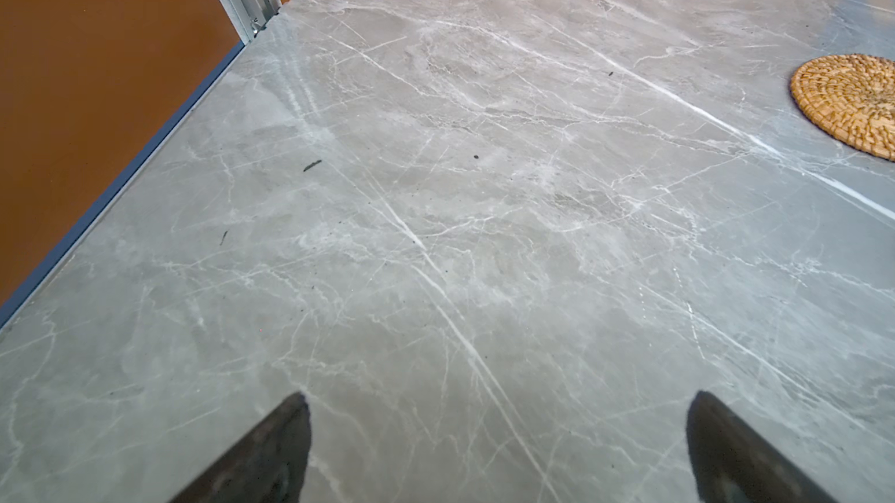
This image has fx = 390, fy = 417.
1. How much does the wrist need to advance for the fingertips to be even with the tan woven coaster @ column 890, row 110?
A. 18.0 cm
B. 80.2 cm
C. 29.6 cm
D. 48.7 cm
A
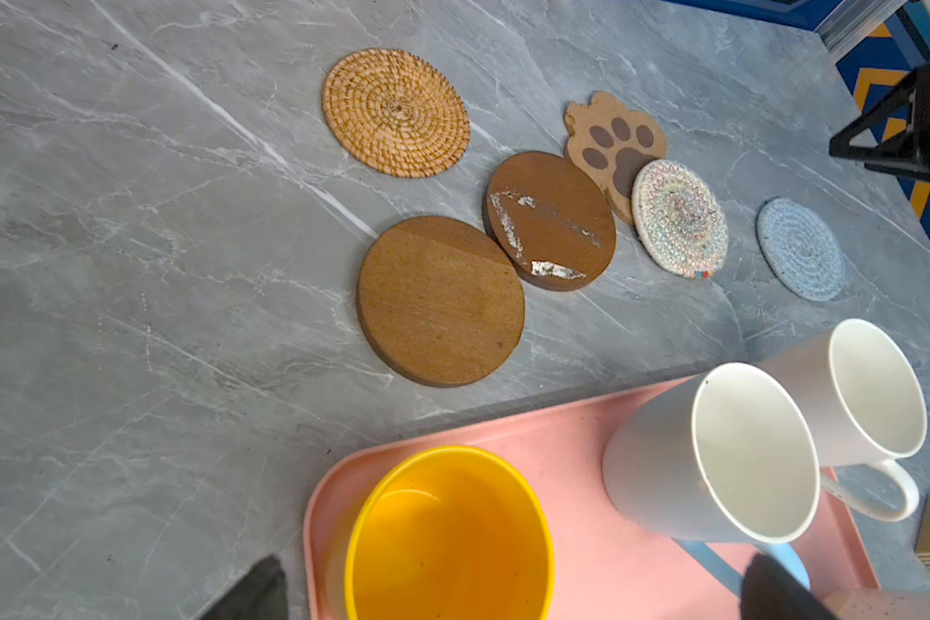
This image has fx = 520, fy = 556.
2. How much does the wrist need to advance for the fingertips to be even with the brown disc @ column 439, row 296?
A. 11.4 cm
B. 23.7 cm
B
